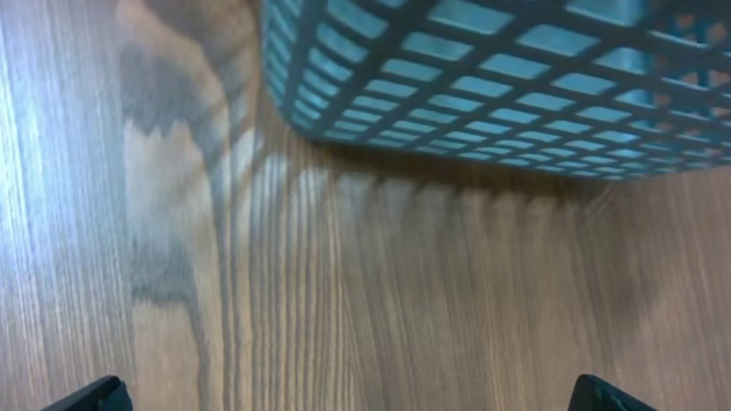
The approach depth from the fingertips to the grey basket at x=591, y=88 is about 0.132 m.
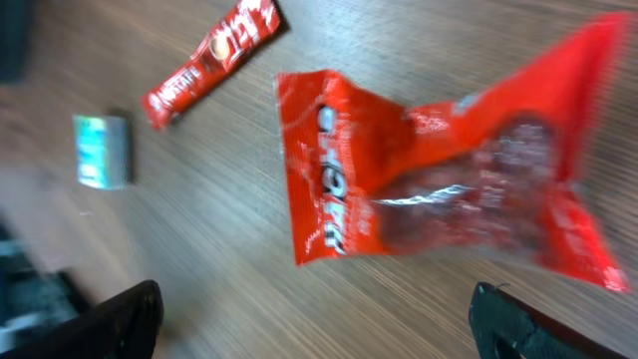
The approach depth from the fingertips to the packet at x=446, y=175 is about 0.078 m.
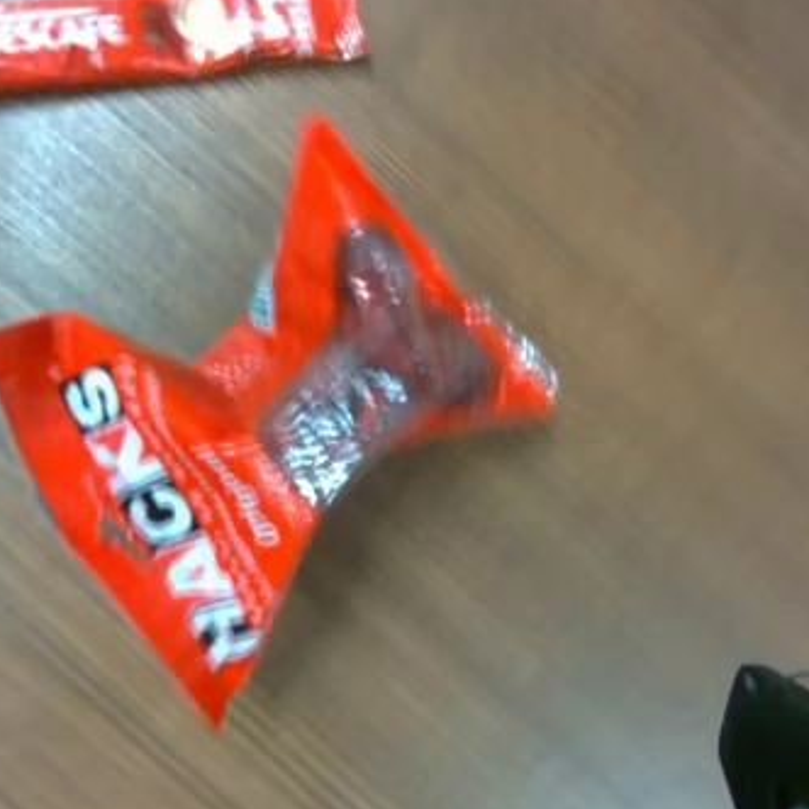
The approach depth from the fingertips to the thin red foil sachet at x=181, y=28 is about 0.206 m.
